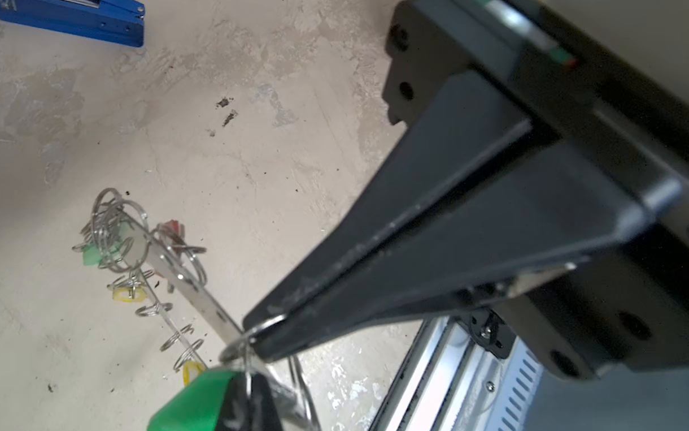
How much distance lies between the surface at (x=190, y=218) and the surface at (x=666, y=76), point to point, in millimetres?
~335 mm
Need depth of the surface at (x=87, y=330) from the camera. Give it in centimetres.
~28.9 cm
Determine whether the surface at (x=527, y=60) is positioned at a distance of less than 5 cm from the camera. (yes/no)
No
